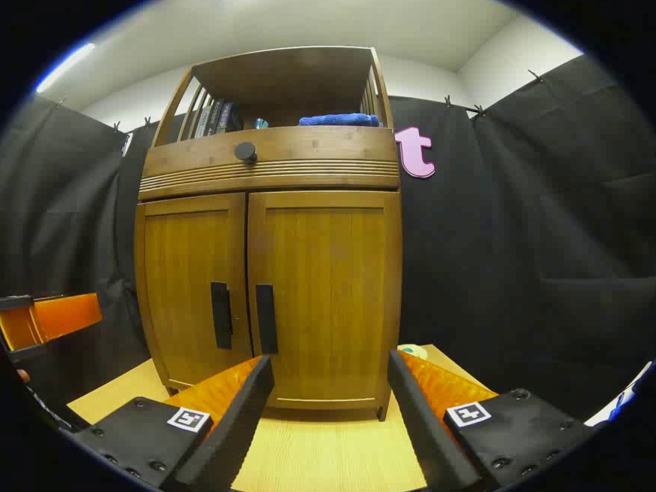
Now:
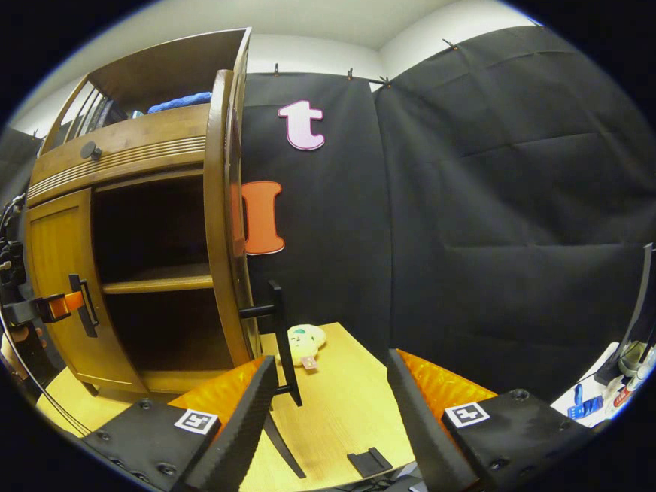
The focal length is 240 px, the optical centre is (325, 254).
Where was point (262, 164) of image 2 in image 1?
hidden
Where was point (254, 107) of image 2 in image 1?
hidden
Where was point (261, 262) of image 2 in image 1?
hidden
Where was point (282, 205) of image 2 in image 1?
hidden
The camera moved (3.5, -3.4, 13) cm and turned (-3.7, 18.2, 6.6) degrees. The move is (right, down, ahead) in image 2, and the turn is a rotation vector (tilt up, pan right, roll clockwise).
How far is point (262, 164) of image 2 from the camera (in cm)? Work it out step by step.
Same point in image 1: hidden, so can't triangulate
Depth by eye ≈ 75.7 cm
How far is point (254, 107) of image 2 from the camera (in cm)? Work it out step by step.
Same point in image 1: hidden, so can't triangulate
Depth by eye ≈ 73.1 cm
